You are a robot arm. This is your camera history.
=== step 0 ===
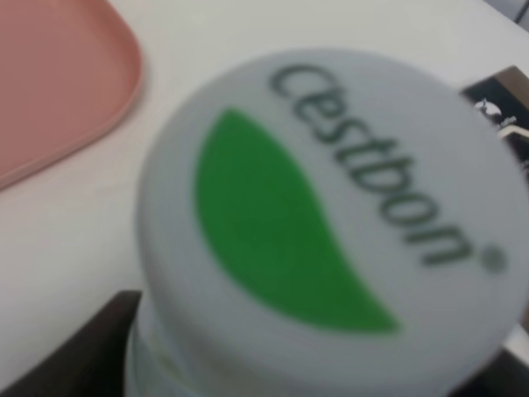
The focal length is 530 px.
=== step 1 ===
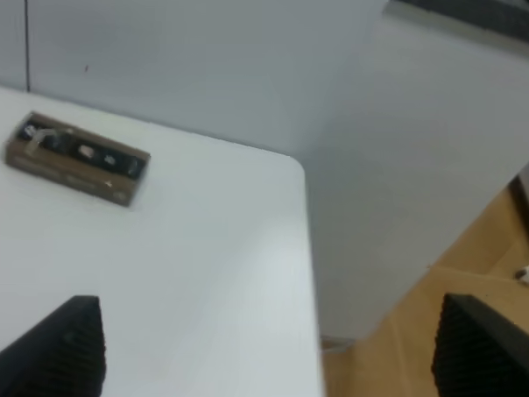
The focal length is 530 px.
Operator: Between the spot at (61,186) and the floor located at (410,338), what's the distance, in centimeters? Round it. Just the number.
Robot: 132
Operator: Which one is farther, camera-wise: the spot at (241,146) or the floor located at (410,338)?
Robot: floor located at (410,338)
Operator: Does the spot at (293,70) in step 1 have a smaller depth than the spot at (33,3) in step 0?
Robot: Nope.
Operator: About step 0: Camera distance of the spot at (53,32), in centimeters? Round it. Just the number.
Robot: 28
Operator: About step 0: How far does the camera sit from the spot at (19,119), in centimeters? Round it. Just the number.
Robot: 25
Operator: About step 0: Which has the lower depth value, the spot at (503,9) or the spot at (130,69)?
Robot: spot at (130,69)
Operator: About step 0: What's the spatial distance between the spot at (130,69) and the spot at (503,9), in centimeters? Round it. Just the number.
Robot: 22
